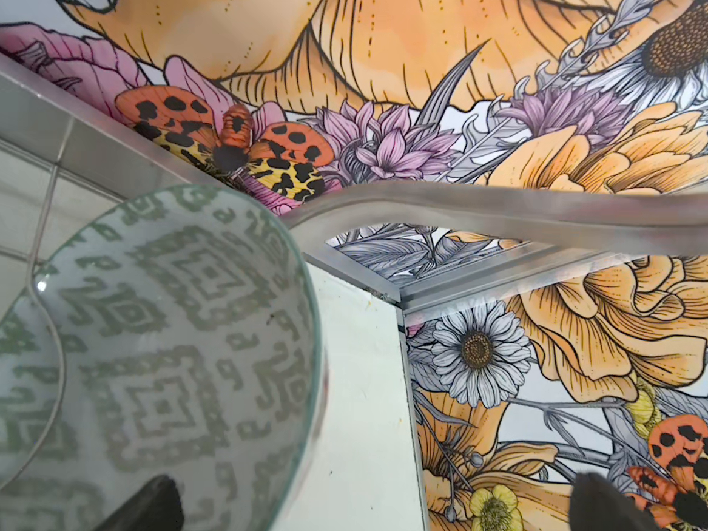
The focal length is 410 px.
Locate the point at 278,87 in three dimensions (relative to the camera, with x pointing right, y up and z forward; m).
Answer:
(-0.045, 0.100, 0.248)

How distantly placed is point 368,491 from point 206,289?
0.795 feet

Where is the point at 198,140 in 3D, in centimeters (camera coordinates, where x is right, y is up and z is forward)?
(-10.5, 7.9, 28.3)

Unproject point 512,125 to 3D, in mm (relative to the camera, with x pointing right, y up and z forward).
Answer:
(117, 95, 292)

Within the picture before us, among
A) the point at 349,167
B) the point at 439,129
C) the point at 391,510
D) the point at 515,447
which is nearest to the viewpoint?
the point at 439,129

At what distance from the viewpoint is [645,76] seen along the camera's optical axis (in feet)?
0.855

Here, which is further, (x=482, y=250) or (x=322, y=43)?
(x=482, y=250)

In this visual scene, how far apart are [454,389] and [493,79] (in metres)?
0.350

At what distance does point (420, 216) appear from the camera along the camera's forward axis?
153 mm

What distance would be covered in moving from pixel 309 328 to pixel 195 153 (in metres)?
0.232

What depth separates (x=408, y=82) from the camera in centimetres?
25.1

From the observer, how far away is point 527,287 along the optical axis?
0.473 metres

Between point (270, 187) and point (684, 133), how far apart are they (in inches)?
13.33

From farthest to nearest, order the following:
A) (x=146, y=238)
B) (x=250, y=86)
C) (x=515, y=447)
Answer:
1. (x=515, y=447)
2. (x=250, y=86)
3. (x=146, y=238)

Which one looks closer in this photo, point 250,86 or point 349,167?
point 250,86

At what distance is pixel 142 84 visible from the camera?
24.0 centimetres

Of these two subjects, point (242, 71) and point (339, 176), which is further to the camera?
point (339, 176)

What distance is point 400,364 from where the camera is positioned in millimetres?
436

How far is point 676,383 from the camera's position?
1.220 ft

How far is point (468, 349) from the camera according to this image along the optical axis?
1.631 ft

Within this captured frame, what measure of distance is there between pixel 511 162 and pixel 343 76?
6.45 inches

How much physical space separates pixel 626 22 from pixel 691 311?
0.289m

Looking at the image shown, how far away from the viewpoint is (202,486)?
0.131m
